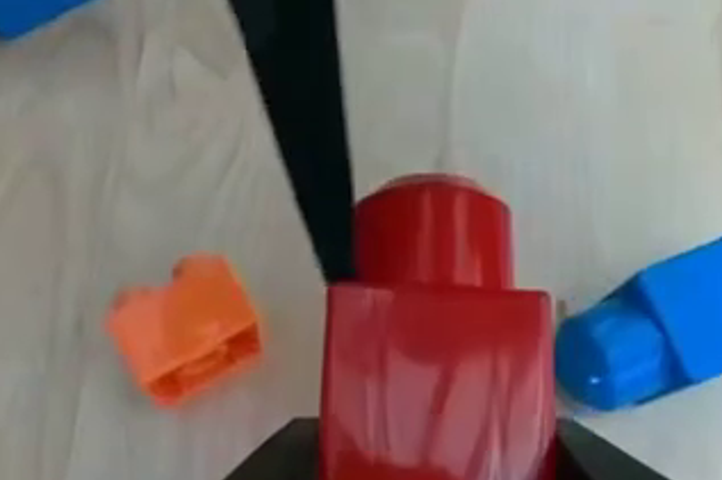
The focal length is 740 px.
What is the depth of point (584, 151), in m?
0.231
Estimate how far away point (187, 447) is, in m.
0.193
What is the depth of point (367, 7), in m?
0.239
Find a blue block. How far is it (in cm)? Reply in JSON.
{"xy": [691, 317], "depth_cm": 18.5}
